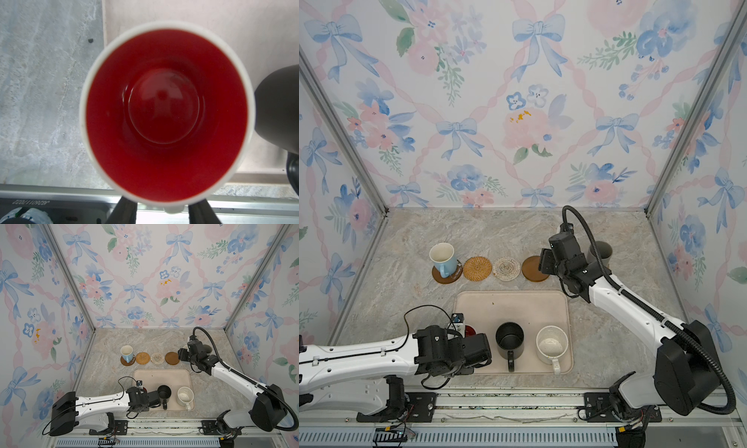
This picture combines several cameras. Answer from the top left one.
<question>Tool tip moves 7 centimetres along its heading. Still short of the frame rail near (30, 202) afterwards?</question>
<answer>No.</answer>
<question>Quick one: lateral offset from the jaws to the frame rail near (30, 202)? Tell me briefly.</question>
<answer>Measured left/right from the fingertips, the frame rail near (30, 202) sits 165 millimetres to the left.</answer>
